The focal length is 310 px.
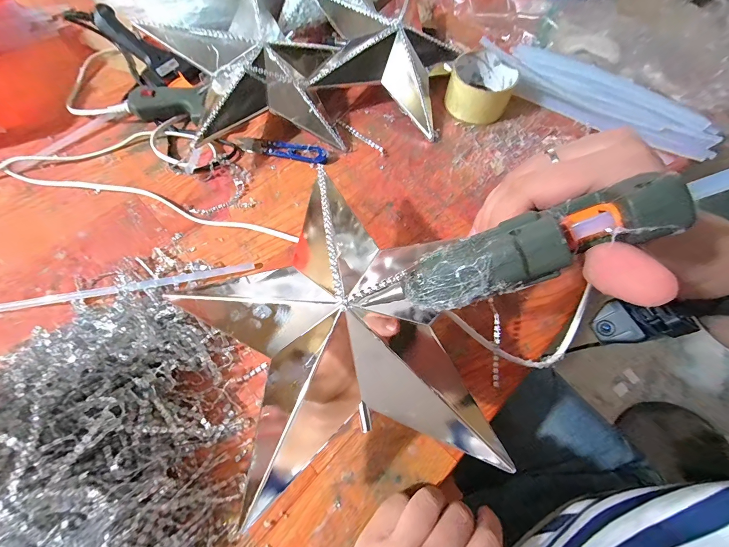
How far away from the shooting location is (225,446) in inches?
9.92

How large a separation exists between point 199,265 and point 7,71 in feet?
1.469

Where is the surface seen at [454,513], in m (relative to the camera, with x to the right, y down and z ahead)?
(0.060, 0.161, 0.205)

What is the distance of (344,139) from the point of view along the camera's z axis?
381mm

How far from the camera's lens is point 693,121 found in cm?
38.3

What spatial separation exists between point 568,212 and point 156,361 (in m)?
0.306

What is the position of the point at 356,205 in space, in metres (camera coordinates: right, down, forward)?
(-0.009, -0.077, 0.346)

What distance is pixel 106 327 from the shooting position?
24.4 centimetres

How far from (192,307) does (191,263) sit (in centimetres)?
10.6

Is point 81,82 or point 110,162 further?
point 81,82

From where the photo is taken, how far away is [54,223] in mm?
335

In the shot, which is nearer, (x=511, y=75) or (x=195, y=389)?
(x=195, y=389)

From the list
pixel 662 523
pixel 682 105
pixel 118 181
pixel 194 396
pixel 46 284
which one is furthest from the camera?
pixel 682 105

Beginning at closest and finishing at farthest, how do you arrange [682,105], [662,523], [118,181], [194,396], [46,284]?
[662,523] < [194,396] < [46,284] < [118,181] < [682,105]

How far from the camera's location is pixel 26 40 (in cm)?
46.0

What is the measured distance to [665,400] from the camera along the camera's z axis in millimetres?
964

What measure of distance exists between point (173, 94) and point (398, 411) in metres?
0.438

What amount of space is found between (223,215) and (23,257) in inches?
8.11

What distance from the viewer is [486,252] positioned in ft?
0.422

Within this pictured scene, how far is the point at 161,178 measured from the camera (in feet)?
1.177

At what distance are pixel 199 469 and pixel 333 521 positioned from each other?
4.39 inches

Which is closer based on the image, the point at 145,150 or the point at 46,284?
the point at 46,284

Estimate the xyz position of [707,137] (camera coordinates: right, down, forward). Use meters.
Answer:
(0.422, -0.167, 0.376)
